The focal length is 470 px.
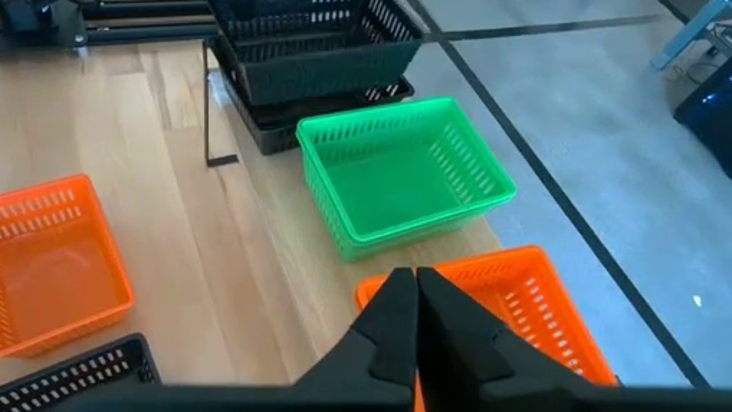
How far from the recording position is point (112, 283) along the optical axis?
0.46 m

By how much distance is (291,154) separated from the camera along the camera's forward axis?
16.50 inches

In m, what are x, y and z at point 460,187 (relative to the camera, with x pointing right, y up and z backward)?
(0.086, 0.016, -0.422)

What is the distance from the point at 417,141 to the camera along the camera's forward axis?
44.0 cm

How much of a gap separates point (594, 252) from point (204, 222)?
1775 mm

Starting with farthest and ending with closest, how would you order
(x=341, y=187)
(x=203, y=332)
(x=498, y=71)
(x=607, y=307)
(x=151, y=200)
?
1. (x=498, y=71)
2. (x=607, y=307)
3. (x=151, y=200)
4. (x=203, y=332)
5. (x=341, y=187)

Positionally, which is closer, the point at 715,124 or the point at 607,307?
the point at 607,307

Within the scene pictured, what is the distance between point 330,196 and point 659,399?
1.000ft

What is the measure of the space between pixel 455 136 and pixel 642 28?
3.55 metres

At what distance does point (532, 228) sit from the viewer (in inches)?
73.41

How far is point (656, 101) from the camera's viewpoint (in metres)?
2.72

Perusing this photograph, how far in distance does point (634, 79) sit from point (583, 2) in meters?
0.78

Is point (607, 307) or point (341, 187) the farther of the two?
point (607, 307)

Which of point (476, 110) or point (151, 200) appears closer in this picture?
point (151, 200)

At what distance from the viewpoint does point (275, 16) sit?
44.1 cm

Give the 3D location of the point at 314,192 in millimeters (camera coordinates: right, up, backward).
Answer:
(-43, 11, -386)

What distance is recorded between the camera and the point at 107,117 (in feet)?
1.89

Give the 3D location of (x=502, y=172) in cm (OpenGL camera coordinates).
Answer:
(11.4, 2.8, -38.8)

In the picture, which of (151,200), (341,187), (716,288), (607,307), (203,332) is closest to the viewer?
(341,187)

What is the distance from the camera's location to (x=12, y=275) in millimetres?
440

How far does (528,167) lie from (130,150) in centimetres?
181.9

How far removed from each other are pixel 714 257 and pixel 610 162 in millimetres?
619

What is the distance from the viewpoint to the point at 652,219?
6.945ft
